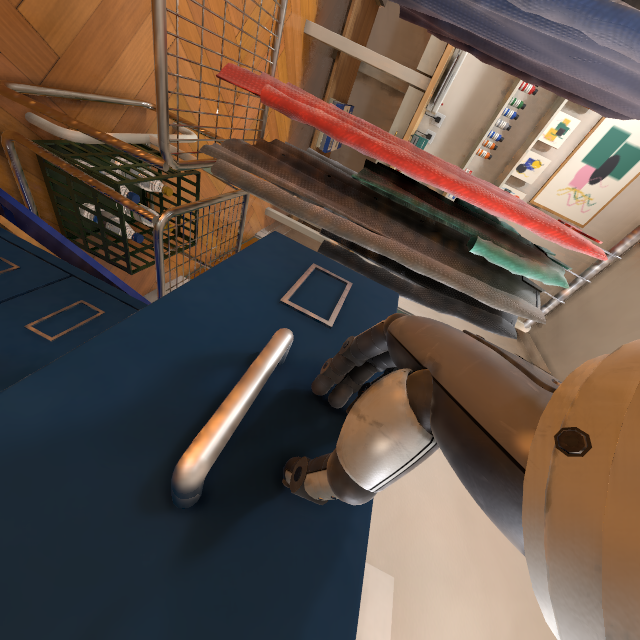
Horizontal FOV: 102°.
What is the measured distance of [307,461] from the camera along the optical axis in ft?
0.353

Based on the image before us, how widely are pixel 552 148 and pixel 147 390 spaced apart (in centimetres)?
298.1

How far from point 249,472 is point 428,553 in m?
1.277

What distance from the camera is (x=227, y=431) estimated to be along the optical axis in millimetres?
108

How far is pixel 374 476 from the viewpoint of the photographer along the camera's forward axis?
7.6 centimetres

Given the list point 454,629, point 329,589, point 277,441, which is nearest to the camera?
point 329,589

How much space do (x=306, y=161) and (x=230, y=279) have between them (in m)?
0.784

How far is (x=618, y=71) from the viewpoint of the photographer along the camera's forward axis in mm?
455

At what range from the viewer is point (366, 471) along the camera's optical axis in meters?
0.077

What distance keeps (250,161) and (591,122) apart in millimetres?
2659

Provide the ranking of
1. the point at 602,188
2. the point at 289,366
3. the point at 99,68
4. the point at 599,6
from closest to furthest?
the point at 289,366 → the point at 599,6 → the point at 99,68 → the point at 602,188

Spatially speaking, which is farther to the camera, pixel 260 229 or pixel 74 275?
pixel 260 229

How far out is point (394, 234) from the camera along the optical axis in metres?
0.624

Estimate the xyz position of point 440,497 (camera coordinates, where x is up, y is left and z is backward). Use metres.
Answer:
(-0.807, -0.548, -1.165)

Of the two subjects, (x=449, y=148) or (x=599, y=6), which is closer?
(x=599, y=6)

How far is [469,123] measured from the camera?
6.740ft

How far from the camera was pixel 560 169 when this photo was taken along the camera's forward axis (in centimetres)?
202.4

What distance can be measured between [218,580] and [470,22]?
86.6cm

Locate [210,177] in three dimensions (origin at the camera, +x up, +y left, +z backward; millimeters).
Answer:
(783, 602, -1409)

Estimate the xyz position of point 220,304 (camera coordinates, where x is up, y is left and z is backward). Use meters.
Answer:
(0.012, 0.079, -0.204)

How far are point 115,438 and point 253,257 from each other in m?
0.196

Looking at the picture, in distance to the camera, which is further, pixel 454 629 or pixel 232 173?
pixel 454 629

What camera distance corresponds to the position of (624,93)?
491mm
